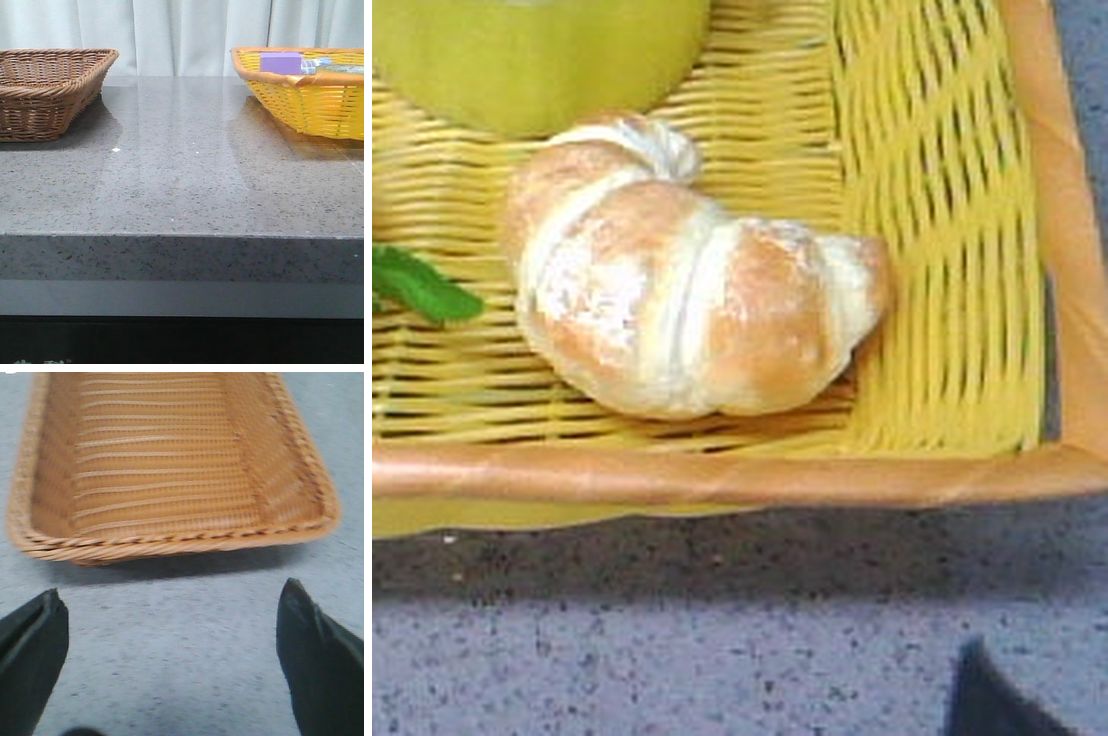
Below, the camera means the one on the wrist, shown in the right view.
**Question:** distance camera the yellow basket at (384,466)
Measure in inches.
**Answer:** 10.5

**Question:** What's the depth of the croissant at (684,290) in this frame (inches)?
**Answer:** 12.3

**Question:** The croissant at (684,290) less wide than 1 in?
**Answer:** No

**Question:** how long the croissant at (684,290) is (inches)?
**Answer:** 3.5

